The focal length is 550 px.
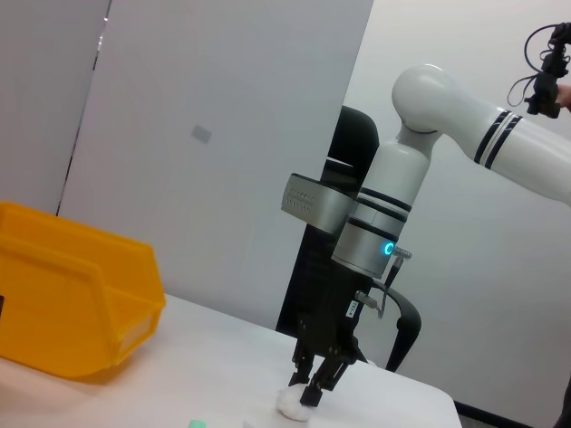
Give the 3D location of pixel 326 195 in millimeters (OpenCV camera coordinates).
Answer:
(46, -20, 610)

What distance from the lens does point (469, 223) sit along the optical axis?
102.51 inches

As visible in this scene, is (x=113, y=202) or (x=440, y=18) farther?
(x=440, y=18)

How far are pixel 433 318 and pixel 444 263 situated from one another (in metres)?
0.276

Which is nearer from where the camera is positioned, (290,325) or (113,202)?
(113,202)

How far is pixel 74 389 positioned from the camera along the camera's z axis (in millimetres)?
515

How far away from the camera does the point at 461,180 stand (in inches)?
101.88

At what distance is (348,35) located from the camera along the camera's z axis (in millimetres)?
857

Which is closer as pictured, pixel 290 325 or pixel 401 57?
pixel 290 325

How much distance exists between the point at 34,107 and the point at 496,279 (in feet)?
7.675

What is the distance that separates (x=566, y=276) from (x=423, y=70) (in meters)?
2.352

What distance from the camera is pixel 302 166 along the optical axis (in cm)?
87.6

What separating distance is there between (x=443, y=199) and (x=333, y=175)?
0.845 meters

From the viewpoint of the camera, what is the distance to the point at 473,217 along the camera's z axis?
2599 mm

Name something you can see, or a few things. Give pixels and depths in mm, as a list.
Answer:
- paper ball (292, 404): 593 mm

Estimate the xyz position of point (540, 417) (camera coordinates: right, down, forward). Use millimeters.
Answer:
(1236, 991, 2714)

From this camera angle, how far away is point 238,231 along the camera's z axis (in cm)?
88.8

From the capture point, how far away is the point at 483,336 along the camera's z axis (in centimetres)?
266.7
